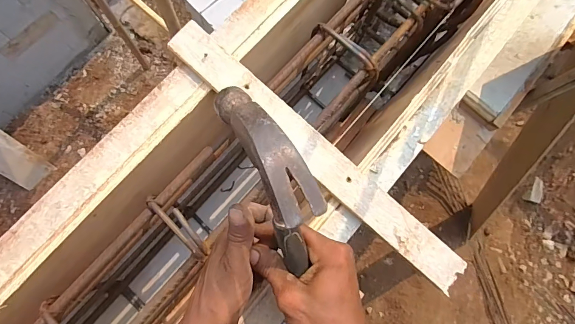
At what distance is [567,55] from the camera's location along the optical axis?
5.064 ft

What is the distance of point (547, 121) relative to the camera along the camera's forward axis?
6.527ft

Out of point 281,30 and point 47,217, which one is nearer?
point 47,217

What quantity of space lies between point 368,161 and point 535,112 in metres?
2.073

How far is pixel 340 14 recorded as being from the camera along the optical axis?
19.86 inches

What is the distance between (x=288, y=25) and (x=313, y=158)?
200 mm

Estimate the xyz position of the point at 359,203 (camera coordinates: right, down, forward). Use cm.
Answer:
(7.6, 4.5, 39.1)

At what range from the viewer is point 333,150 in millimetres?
399

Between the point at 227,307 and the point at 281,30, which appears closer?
the point at 227,307

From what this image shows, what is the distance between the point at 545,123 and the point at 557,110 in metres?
0.094

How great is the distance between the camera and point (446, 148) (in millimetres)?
1470

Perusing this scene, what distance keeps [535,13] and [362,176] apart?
1600mm

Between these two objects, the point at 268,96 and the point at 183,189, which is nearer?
the point at 268,96

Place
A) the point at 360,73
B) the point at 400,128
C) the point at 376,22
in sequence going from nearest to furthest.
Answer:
1. the point at 400,128
2. the point at 360,73
3. the point at 376,22

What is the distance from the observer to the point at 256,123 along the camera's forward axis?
0.691ft

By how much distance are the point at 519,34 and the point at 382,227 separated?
1.518m

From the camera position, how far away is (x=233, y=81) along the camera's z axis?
15.80 inches

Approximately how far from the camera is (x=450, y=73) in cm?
44.5

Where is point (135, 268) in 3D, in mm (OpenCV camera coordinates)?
(-264, 185, 618)

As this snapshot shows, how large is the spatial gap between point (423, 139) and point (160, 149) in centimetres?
30.1

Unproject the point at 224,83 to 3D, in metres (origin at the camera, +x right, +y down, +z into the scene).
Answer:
(-0.071, -0.088, 0.400)

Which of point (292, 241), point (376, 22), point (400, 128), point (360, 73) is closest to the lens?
point (292, 241)

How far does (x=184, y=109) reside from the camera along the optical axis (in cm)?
40.1
